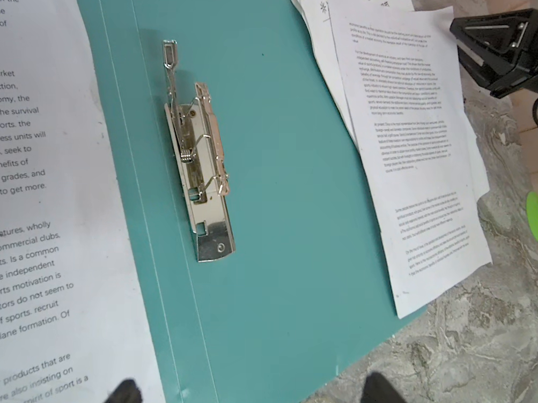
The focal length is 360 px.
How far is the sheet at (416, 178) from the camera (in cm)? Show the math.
Actual size: about 30.2 cm
Edge pixels: (389, 8), (436, 296)
Apparent size = sqrt((436 - 389)^2 + (296 - 8)^2) = 292 px
Depth = focal length * actual size / apparent size = 360 * 30.2 / 292 = 37.2 cm
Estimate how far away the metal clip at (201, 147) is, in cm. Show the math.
Actual size: about 3.0 cm
Edge pixels: (174, 153), (221, 143)
Apparent size = sqrt((221 - 174)^2 + (153 - 143)^2) = 48 px
Depth = focal length * actual size / apparent size = 360 * 3.0 / 48 = 22.5 cm
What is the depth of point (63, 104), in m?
0.203
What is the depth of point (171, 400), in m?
0.209
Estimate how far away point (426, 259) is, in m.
0.367
